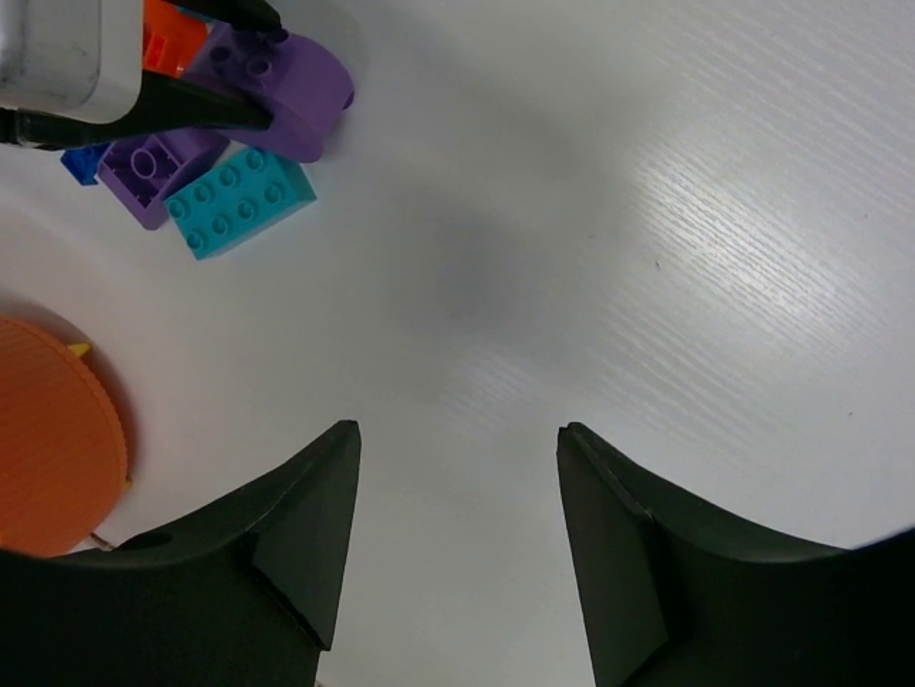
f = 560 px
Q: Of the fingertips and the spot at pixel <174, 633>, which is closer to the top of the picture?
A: The fingertips are closer to the top edge than the spot at pixel <174, 633>.
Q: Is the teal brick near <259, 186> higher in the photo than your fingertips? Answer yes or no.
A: Yes.
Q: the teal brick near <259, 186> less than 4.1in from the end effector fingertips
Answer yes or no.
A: No
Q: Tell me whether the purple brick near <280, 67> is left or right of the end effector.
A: Left, judging by the image.
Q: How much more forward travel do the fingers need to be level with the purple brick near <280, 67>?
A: 0.142m.
